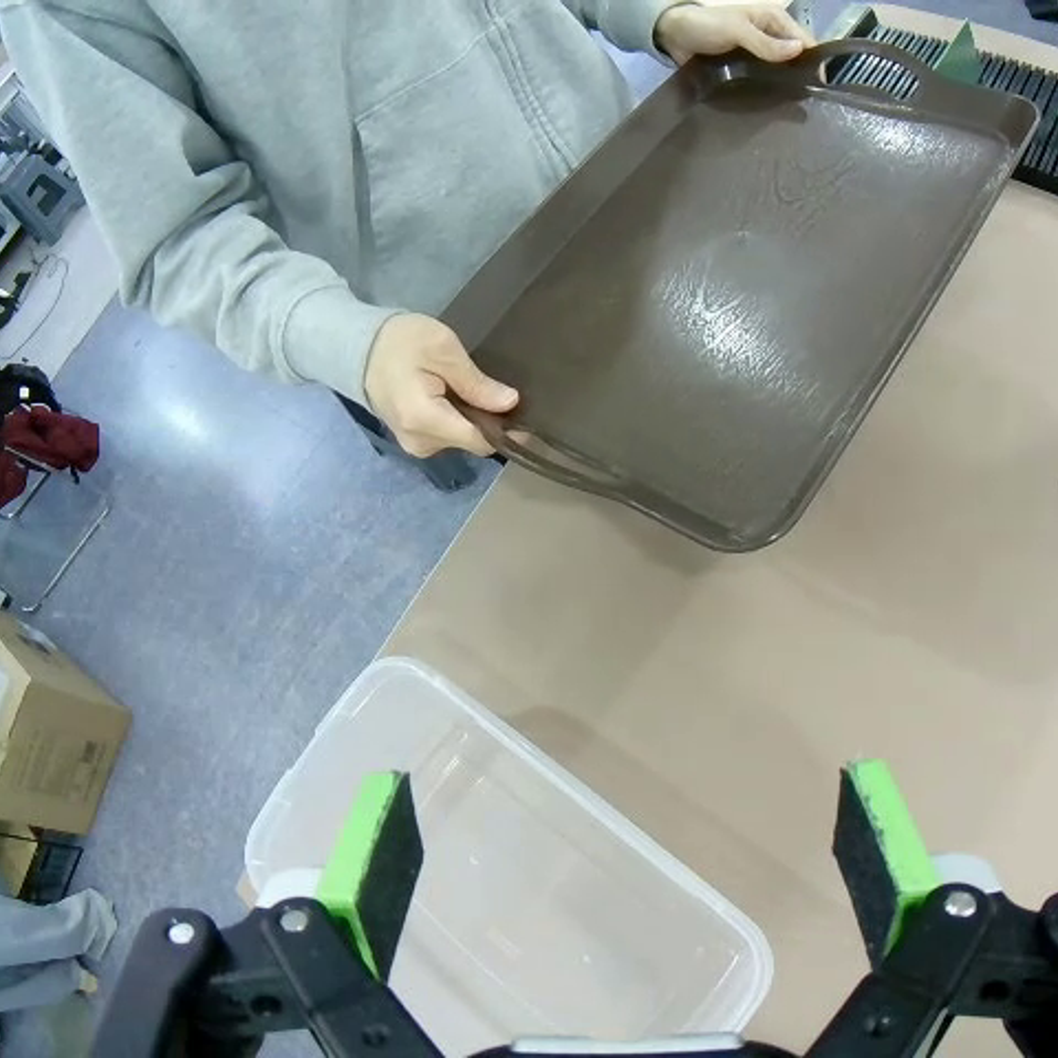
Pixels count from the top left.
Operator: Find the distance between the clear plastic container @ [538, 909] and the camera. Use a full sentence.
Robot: The camera depth at the clear plastic container @ [538, 909] is 52.5cm.
